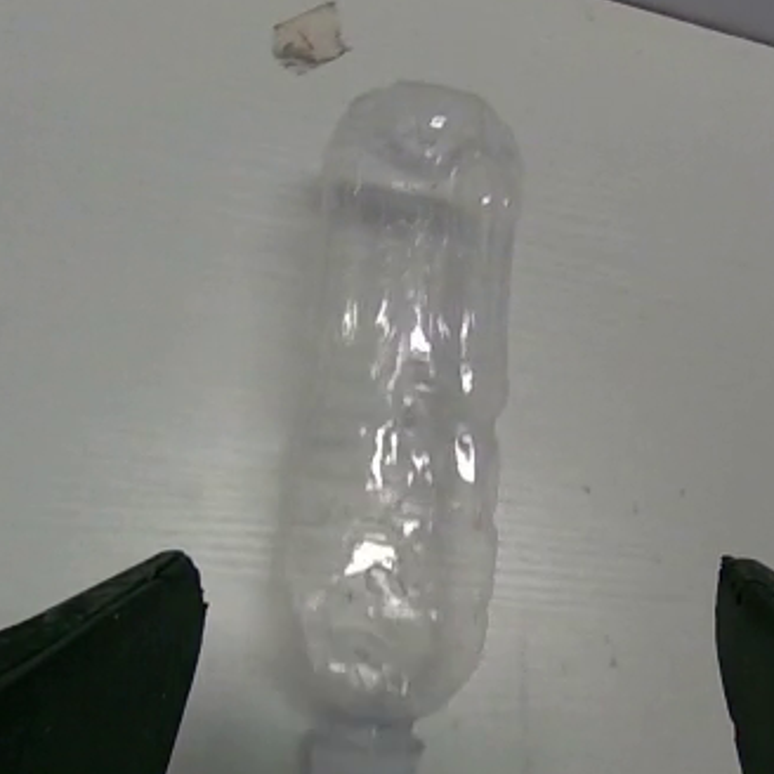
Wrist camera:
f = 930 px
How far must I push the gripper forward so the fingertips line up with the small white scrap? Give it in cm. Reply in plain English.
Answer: Only counting the approach direction, the small white scrap is forward of the fingertip plane by 24.3 centimeters.
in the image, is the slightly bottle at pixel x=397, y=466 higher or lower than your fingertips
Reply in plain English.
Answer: In the image, the slightly bottle at pixel x=397, y=466 appears higher than the fingertips.
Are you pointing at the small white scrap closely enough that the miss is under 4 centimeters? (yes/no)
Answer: no
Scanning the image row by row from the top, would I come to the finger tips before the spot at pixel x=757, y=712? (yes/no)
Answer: Yes.
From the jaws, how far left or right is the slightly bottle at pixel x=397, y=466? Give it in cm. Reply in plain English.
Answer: Laterally, the slightly bottle at pixel x=397, y=466 lies away from the gripper tips by 2.3 centimeters to the left.
